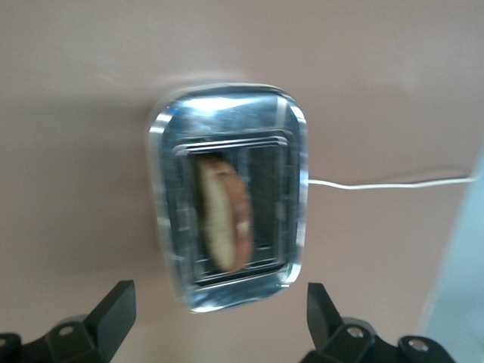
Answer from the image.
Query: Is the toaster at <296, 159> broader than 31 centimeters? (yes/no)
Result: no
Query: Which way across the photo must the toaster at <296, 159> be dragged so that it reaches the bread at <222, 220>? Answer right or left.
Result: left
Query: Given the bread at <222, 220>, is the toaster at <296, 159> down or up from it in the picture?
Result: up
